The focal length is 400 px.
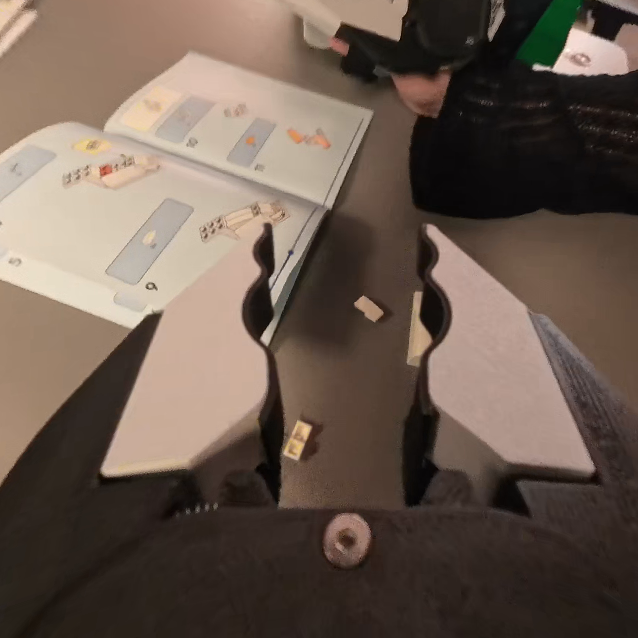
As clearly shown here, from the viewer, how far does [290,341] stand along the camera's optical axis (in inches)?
8.98

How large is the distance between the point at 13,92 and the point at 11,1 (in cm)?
12.2

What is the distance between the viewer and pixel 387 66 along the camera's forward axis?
24.1cm

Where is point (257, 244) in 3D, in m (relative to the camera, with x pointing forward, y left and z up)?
(0.118, 0.018, 0.023)

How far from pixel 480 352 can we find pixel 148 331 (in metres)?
0.07

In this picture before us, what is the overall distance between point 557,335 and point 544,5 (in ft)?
0.75

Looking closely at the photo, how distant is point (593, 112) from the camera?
0.880 ft

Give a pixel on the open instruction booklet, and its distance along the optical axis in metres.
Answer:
(163,193), 0.229 metres

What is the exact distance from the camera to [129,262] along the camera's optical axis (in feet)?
0.68

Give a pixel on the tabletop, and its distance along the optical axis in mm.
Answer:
(4,358), 211 mm

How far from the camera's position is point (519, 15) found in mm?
208

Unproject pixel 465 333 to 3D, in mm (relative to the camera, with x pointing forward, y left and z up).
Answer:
(86, -32, -2)

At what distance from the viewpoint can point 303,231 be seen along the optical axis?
9.16 inches

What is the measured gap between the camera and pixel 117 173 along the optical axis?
0.23 meters

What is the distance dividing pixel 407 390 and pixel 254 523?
0.575ft

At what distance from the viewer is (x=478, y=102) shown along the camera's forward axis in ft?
0.91
